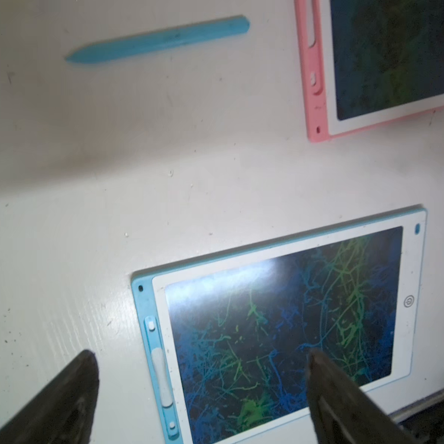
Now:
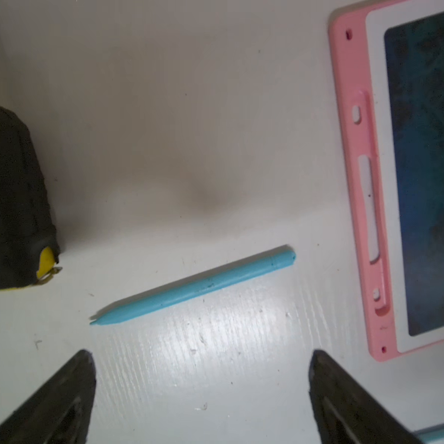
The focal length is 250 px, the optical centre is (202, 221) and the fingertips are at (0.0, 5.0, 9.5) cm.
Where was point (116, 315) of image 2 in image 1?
[90, 55]
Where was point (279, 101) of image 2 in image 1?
out of view
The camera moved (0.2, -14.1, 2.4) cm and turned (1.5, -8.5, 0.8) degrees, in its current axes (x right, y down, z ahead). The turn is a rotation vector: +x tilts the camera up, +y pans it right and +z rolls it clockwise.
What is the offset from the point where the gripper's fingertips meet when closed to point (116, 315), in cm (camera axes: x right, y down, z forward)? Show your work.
Match in image 1: (90, 55)
Lens distortion: small
Corrected for the turn = (90, 55) rotated by (-1.5, 8.5, -0.8) degrees = (131, 74)
Shift in y = 74 - 315 = -241 px
Pixels from centre = 74 - 221 = -147 px
Depth = (focal length * move down - pixels from centre * move ahead) / shift = (250 * (-14.1) - (-147) * 2.4) / (-241) = (-3525 - (-352.8)) / (-241) = -3172.2 / (-241) = 13.2 cm
Right of the camera ~ -4.6 cm
Down from the camera ~ 4.6 cm
From the fingertips = (right, down, depth) - fingertips = (-4.6, 4.6, 13.2) - (0.0, 5.0, 9.5) = (-4.6, -0.4, 3.7) cm
Would closing now pinch that exact spot? no
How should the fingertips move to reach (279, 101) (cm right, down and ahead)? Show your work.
Match in image 1: out of view, so can't triangulate
Estimated depth ~ 12.8 cm
Right of the camera ~ 4.0 cm
Down from the camera ~ -5.8 cm
From the fingertips = (right, down, depth) - fingertips = (4.0, -5.8, 12.8) - (0.0, 5.0, 9.5) = (4.0, -10.8, 3.3) cm
Would closing now pinch that exact spot? no
